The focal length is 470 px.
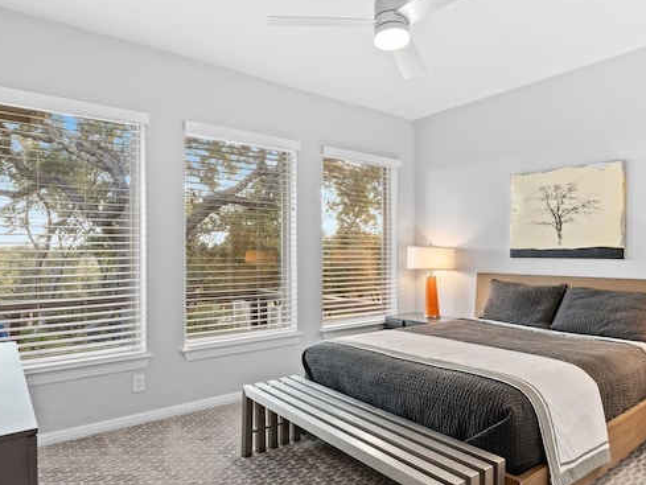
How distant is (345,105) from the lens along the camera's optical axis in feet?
15.0

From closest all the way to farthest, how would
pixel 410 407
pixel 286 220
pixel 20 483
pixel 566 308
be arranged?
pixel 20 483 → pixel 410 407 → pixel 566 308 → pixel 286 220

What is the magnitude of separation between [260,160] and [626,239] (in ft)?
9.66

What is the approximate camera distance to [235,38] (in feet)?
10.7

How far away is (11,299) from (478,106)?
4.16 meters

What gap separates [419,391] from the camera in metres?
2.28

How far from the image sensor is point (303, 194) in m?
4.23

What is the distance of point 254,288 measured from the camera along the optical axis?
3956 millimetres

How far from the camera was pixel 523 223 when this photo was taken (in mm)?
4169

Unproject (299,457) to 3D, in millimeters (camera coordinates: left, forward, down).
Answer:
(142, 2737, 1275)

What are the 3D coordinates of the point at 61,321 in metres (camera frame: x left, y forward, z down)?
(1.71, 3.03, 0.52)

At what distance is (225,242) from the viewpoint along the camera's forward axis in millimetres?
3795

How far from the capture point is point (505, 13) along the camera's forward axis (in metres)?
2.94

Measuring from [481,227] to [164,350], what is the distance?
10.0 feet

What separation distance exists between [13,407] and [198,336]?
235 centimetres

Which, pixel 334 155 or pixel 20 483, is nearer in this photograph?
pixel 20 483

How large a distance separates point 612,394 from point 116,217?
322 cm

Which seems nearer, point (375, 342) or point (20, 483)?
point (20, 483)

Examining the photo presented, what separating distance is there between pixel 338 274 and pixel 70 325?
2348mm

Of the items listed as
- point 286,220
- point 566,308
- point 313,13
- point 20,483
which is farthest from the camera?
point 286,220

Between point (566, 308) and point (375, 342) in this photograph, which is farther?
point (566, 308)

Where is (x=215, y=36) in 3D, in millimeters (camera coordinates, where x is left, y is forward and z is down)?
(731, 3240, -1402)

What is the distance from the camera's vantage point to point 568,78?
12.8 feet
